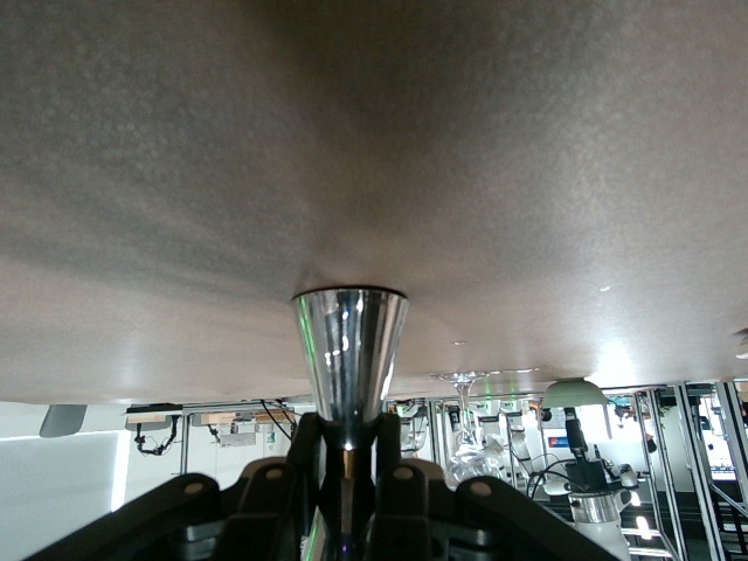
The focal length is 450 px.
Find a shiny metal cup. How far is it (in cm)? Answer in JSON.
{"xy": [352, 326], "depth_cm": 13.8}
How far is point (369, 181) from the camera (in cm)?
7.7
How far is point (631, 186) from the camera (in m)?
0.08
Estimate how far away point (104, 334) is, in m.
0.19
